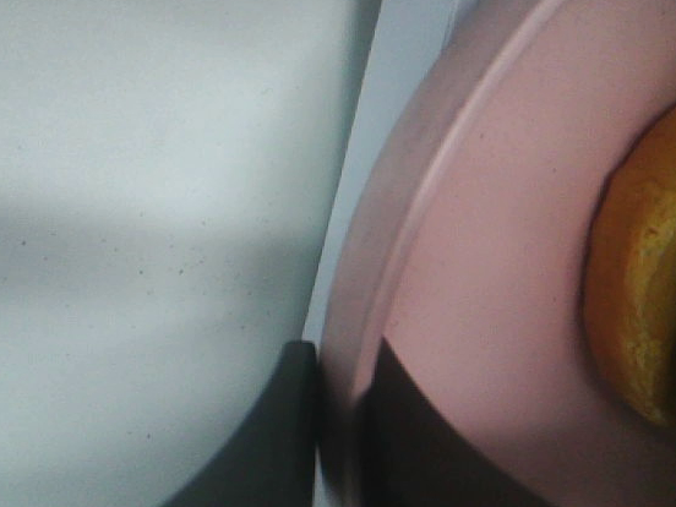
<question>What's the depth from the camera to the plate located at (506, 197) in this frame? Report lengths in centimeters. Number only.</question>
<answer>13.1</answer>
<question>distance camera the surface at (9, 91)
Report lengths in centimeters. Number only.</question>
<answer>13.0</answer>
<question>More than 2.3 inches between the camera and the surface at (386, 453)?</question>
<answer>yes</answer>
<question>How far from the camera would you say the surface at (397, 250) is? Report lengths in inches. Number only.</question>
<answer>3.5</answer>
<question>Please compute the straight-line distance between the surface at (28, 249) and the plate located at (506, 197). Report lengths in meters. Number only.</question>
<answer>0.108</answer>
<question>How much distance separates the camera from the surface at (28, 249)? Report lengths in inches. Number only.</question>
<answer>5.6</answer>
